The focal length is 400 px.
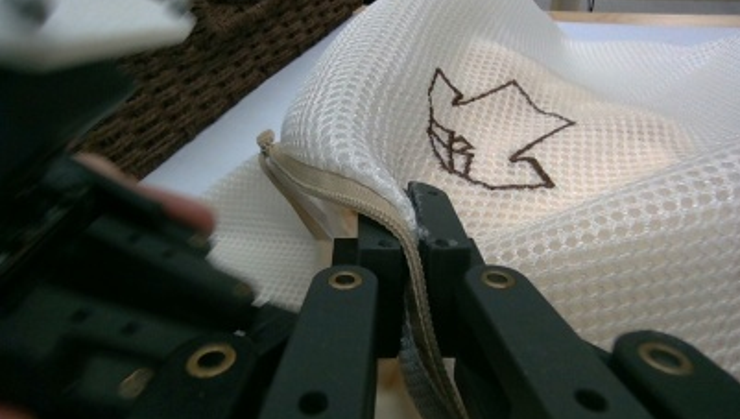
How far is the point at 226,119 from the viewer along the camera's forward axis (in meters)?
0.335

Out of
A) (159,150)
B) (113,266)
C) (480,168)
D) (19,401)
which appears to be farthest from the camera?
(159,150)

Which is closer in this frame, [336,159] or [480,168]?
[336,159]

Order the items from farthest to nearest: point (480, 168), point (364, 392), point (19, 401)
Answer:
1. point (480, 168)
2. point (19, 401)
3. point (364, 392)

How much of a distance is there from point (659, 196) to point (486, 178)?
0.278ft

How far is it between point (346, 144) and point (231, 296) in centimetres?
5.3

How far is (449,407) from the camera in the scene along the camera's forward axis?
85mm

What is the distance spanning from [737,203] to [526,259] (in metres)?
0.057

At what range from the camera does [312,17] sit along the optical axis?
40.6cm

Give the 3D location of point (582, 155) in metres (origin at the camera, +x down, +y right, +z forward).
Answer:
(-0.028, 0.110, 0.205)

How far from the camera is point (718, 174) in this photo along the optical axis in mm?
111

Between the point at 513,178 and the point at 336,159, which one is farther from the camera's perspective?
the point at 513,178

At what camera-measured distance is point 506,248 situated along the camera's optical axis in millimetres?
113

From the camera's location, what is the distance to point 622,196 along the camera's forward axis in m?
0.116

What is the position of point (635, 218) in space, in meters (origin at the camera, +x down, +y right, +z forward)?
(0.003, 0.072, 0.107)

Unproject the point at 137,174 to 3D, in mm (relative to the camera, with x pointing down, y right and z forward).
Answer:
(-25, -165, 286)

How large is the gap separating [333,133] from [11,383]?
0.304ft

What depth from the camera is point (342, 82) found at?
157 millimetres

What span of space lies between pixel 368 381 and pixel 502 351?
0.067 feet

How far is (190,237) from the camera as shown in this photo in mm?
123

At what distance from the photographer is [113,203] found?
11.4 cm

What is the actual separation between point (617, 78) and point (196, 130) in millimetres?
312
